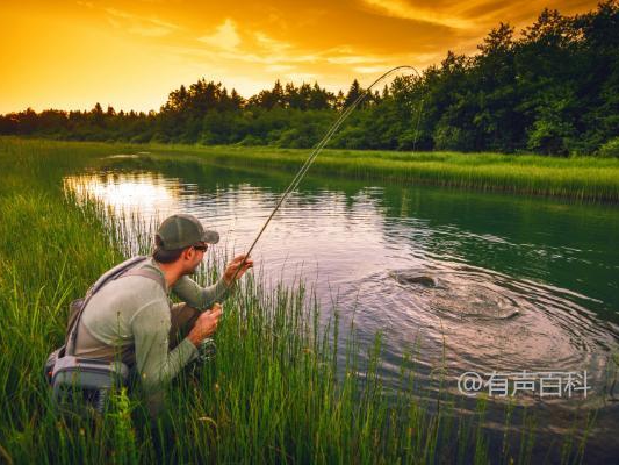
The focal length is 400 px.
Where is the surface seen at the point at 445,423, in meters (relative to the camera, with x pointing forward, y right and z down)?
(3.77, 1.28, 1.80)

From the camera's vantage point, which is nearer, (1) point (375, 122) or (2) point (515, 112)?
(2) point (515, 112)

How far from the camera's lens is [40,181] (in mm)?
13504

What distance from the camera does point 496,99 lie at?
153 ft

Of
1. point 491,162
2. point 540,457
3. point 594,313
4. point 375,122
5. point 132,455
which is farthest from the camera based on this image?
point 375,122

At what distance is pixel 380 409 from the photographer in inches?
110

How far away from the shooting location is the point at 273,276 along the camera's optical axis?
8.49 meters

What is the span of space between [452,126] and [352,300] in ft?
164

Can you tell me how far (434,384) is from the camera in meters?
4.81

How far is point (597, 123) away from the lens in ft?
127

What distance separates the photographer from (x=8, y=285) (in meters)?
3.98

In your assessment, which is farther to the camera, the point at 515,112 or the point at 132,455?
the point at 515,112

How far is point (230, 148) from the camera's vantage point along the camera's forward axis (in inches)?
2938

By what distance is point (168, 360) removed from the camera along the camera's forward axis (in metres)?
2.65

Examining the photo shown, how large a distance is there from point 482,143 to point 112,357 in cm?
5563

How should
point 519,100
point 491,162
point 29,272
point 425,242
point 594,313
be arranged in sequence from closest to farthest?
point 29,272 < point 594,313 < point 425,242 < point 491,162 < point 519,100

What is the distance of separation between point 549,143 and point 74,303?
49881 mm

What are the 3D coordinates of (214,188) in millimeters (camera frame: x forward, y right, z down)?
(23147, -5550, -2539)

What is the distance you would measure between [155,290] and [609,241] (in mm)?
14180

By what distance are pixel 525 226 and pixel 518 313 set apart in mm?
8936

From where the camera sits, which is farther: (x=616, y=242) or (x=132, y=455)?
(x=616, y=242)

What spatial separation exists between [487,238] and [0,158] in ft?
70.0

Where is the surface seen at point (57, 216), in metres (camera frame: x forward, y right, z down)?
(8.10, -5.16, -0.32)
